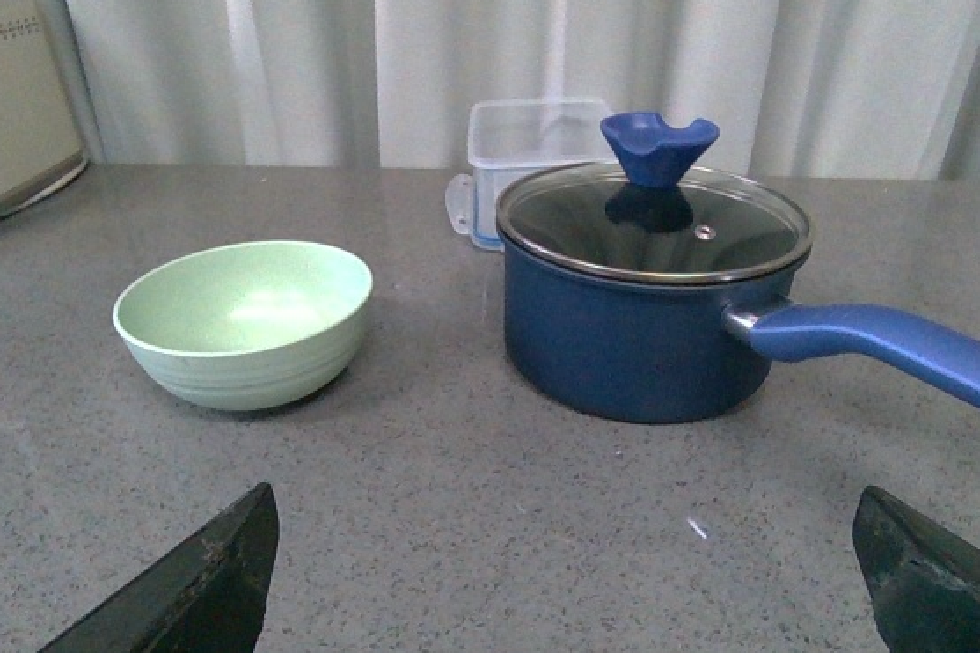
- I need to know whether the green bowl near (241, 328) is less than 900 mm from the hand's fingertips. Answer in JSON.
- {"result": true}
